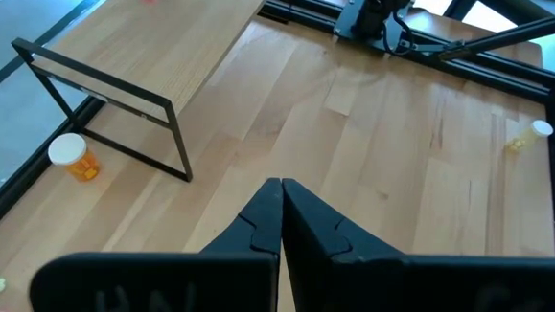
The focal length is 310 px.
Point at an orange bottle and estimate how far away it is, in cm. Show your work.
Location: (71, 155)
Edges: (53, 141), (99, 171)
Apparent span = √((99 - 53)² + (171 - 141)²) = 55 px
True span ≈ 7.3 cm
Distance = focal length · true span / apparent span = 310 · 7.3 / 55 = 41.1 cm
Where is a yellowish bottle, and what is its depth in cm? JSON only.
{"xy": [540, 130], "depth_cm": 46.4}
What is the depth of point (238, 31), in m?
0.419
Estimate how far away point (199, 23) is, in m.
0.426
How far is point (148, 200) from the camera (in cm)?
44.2
